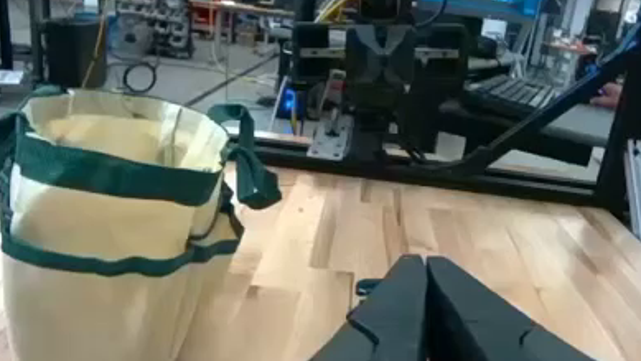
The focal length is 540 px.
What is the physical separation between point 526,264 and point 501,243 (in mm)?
63

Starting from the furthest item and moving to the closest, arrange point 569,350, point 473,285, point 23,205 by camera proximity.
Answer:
point 23,205, point 473,285, point 569,350

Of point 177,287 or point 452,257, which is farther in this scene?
point 452,257

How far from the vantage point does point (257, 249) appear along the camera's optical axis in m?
0.689

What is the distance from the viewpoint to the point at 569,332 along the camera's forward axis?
0.561 meters

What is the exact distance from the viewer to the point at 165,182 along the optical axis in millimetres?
311

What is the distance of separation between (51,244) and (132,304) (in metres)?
0.057

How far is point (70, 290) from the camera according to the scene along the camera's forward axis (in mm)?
318

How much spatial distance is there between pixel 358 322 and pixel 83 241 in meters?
0.269

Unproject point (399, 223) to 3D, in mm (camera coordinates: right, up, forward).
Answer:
(122, -65, 803)

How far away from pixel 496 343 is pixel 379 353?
1.5cm

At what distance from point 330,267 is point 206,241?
1.041ft

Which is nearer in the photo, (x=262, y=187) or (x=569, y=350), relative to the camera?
(x=569, y=350)

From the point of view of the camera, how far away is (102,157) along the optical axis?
29.5 cm

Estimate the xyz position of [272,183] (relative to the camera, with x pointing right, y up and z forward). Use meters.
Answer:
(-0.031, -0.002, 0.365)

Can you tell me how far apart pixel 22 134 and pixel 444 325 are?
0.290m

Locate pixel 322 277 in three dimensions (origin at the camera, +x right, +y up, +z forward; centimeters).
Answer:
(0.4, -11.5, 63.5)

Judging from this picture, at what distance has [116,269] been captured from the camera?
0.317m

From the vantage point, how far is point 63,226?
0.992 feet

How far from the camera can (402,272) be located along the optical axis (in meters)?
0.093

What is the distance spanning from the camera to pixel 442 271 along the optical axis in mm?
94

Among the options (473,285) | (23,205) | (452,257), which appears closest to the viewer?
(473,285)

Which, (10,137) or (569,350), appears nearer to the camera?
(569,350)
